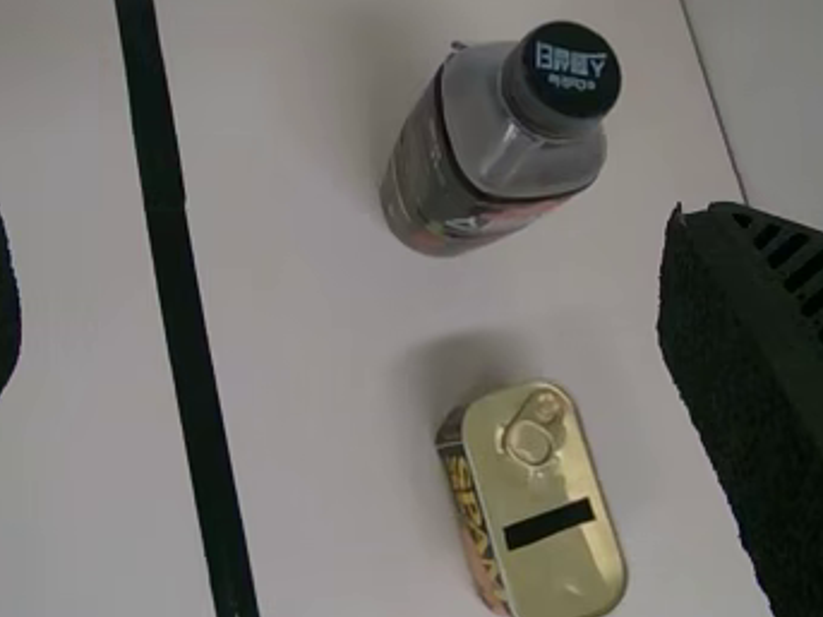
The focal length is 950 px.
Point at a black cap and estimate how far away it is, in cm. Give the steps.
Location: (562, 70)
Endpoints: (524, 39), (601, 115)
Span in the image = √((601 - 524)² + (115 - 39)²) = 108 px
Real span ≈ 3.8 cm
Depth = focal length × real span / span in the image = 950 × 3.8 / 108 = 33.4 cm
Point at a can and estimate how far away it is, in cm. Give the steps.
Location: (536, 526)
Endpoints: (461, 532), (601, 487)
Span in the image = √((601 - 461)² + (532 - 487)²) = 147 px
Real span ≈ 6.4 cm
Depth = focal length × real span / span in the image = 950 × 6.4 / 147 = 41.4 cm
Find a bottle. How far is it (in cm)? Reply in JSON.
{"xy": [505, 142], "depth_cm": 34.8}
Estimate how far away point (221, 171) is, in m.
0.46
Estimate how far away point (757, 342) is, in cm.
8.6
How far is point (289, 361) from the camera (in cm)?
43.7
